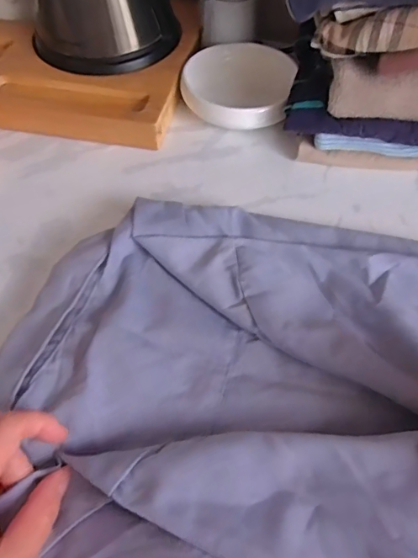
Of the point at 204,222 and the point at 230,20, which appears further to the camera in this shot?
the point at 230,20

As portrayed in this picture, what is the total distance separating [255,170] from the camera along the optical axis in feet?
1.446

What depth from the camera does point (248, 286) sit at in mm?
343

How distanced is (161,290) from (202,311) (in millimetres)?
32

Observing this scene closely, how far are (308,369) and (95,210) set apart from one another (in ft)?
0.734

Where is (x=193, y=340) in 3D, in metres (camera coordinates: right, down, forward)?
(-0.010, 0.041, 0.325)

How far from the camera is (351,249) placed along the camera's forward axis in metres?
0.363

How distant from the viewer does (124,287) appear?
13.47 inches

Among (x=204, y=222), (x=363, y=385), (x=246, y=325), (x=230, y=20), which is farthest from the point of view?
(x=230, y=20)

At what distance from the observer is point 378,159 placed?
43.0 cm

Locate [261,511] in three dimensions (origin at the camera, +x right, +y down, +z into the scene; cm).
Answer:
(2.9, 12.2, 25.4)

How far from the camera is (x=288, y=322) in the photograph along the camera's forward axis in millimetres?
331

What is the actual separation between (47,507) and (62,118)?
34.8 centimetres

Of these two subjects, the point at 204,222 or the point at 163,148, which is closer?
the point at 204,222

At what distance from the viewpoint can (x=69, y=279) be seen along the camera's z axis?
34.3 centimetres

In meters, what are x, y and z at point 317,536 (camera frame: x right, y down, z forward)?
(0.057, 0.133, 0.248)

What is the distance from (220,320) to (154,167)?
18.0 cm

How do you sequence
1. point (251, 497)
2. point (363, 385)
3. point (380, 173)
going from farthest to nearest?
point (380, 173), point (363, 385), point (251, 497)

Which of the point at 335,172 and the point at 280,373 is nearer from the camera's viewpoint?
the point at 280,373

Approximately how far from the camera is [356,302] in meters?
0.342

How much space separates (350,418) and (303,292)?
97 millimetres

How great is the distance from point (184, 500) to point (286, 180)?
0.285 metres

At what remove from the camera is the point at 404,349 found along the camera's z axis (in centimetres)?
31.8
